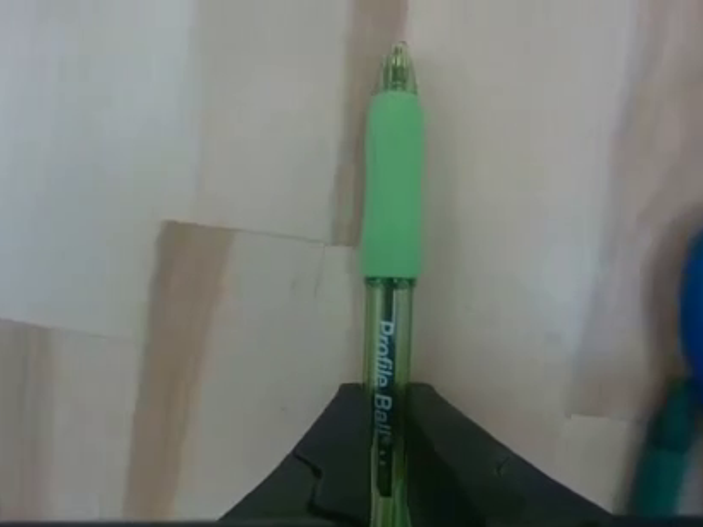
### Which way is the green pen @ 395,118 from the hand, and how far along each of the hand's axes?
right: 0.2 cm, then up: 5.3 cm, then forward: 0.8 cm

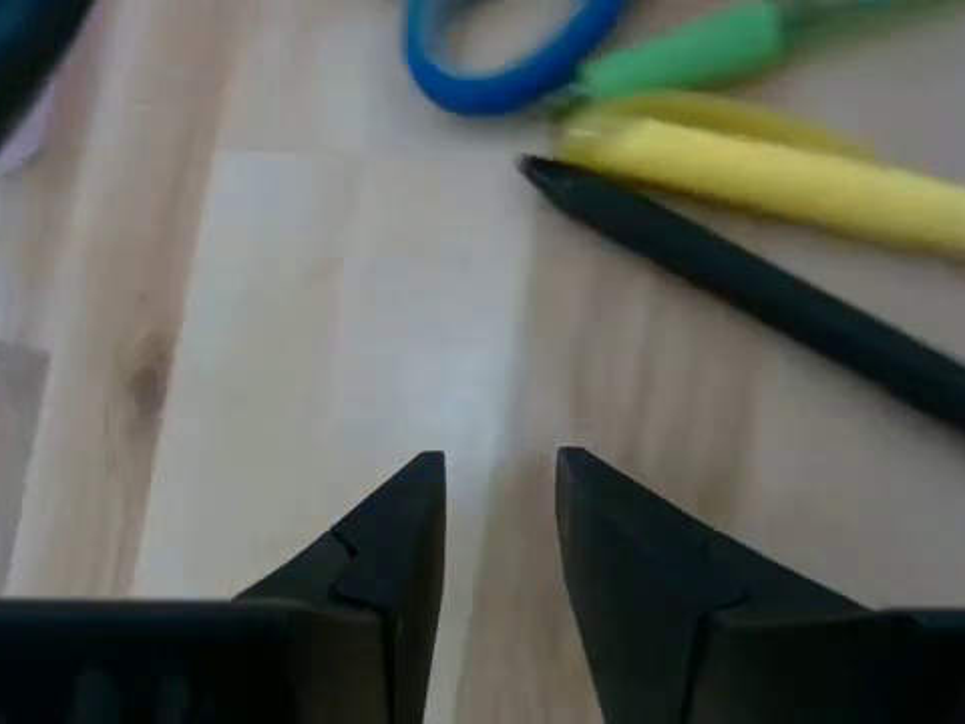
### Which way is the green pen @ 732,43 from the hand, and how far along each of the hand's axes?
right: 4.2 cm, then up: 7.1 cm, then forward: 3.4 cm

